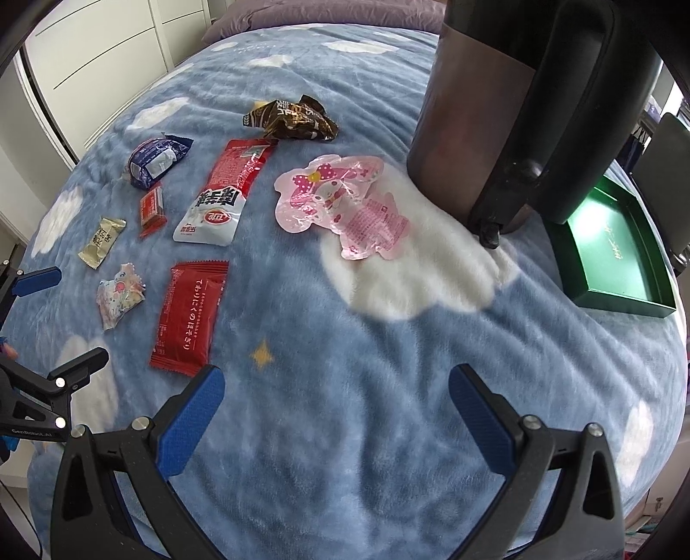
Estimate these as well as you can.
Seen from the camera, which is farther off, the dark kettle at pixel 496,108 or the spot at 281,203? spot at 281,203
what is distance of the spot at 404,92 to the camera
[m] 0.305
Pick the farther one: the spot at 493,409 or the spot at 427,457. spot at 427,457
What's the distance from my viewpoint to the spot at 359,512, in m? 0.123
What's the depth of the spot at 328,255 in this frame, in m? 0.194
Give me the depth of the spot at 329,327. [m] 0.171
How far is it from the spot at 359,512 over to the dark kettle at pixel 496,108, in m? 0.272
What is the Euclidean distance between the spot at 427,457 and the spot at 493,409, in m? 0.093
